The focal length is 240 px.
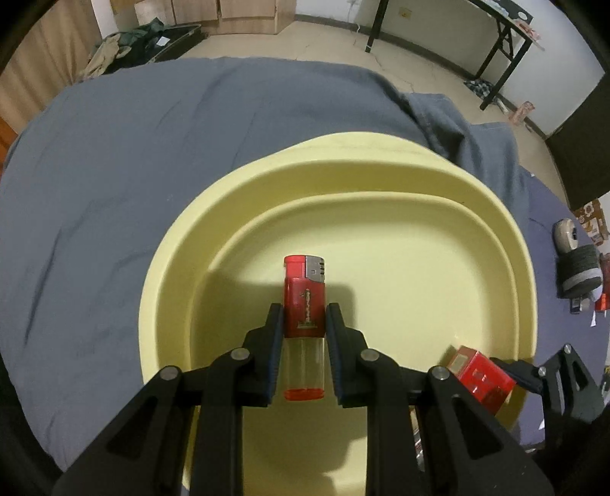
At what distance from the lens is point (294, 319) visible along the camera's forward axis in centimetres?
11.5

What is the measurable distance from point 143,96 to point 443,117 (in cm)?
33.9

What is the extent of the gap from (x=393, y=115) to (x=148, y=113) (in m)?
0.248

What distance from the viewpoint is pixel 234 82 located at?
18.5cm

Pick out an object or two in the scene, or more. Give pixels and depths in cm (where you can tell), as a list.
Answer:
- grey-blue sheet (134, 183): 15.7 cm
- pack (480, 378)
- pale yellow basin (381, 183)
- tape roll (568, 237)
- red lighter (304, 301): 11.7 cm

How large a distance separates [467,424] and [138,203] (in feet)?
0.750

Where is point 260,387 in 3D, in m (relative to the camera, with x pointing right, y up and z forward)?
(-0.013, -0.042, 0.066)

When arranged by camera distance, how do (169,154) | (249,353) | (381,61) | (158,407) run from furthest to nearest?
(381,61)
(169,154)
(249,353)
(158,407)

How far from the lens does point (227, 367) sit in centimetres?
6.8

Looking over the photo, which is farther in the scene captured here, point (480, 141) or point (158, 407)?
point (480, 141)

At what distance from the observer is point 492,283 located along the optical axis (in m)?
0.135

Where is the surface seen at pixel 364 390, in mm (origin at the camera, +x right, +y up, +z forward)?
(20, -43, 64)

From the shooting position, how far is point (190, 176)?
0.157 metres

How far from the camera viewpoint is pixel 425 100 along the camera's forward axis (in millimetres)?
172

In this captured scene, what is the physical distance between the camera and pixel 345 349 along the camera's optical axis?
0.269 ft

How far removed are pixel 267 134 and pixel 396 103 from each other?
4.91 inches

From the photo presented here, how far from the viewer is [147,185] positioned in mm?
156

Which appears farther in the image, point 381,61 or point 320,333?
point 381,61
